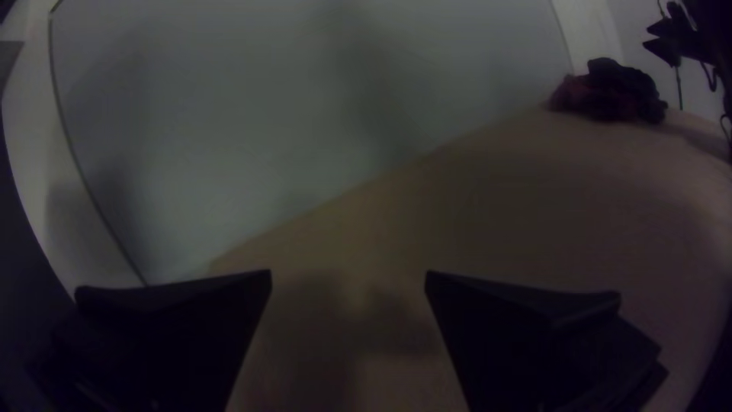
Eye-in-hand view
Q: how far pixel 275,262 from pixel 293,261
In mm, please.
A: 42 mm
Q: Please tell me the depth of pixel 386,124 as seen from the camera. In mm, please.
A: 651 mm
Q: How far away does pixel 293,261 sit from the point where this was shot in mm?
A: 407 mm
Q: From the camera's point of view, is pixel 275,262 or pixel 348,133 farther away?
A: pixel 348,133
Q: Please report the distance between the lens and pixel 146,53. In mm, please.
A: 442 mm
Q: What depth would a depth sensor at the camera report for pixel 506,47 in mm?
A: 634 mm
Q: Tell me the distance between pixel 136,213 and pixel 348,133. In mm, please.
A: 643 mm
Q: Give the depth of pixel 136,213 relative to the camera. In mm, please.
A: 580 mm
